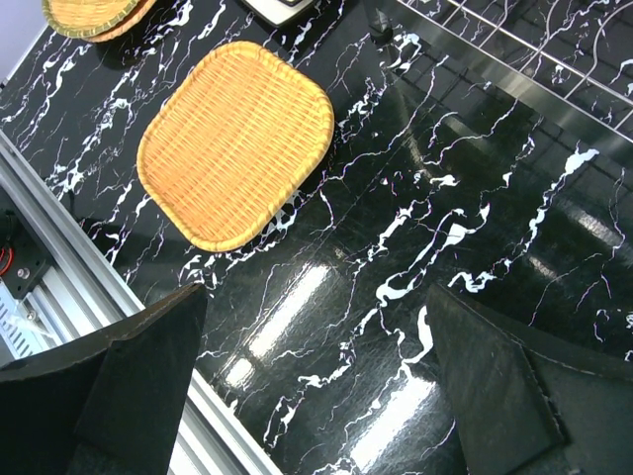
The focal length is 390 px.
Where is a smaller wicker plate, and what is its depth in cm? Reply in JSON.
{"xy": [115, 34], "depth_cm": 49.6}
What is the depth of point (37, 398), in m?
0.06
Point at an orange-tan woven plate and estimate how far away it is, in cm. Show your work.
Position in the image: (244, 129)
Opposite edges: (169, 216), (295, 70)
Span in pixels = √((295 - 169)² + (216 - 70)²) = 193 px
Actual span ≈ 19.7 cm
Distance from the camera = focal length · actual span / span in pixels = 390 · 19.7 / 193 = 39.8 cm
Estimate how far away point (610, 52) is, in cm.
31.3
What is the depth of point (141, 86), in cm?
49.5
